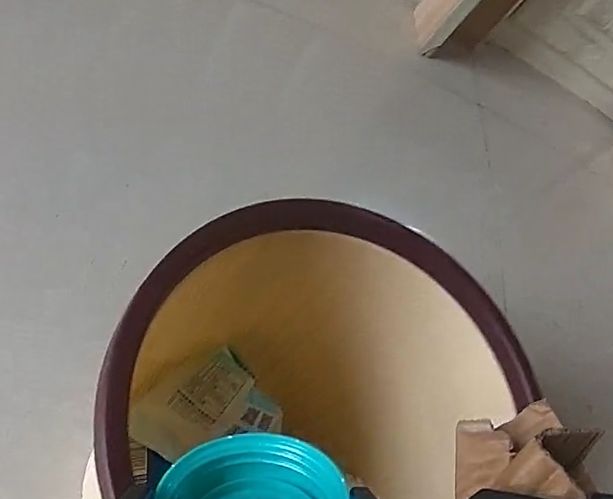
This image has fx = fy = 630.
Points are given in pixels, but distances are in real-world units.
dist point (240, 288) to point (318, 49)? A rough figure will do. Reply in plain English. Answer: A string stretched from point (240, 288) to point (318, 49) would measure 55 cm.
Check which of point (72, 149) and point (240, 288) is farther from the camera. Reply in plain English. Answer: Measured from the camera, the farther of point (72, 149) and point (240, 288) is point (72, 149).
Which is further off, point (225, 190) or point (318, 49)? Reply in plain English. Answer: In terms of distance to the camera, between point (225, 190) and point (318, 49) the larger belongs to point (318, 49).
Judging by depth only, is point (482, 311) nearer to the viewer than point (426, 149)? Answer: Yes
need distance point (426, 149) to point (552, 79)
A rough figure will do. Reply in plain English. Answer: The distance from point (426, 149) to point (552, 79) is 48 cm.
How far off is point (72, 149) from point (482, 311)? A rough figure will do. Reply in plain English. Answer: A straight line from point (482, 311) to point (72, 149) would be 42 cm long.
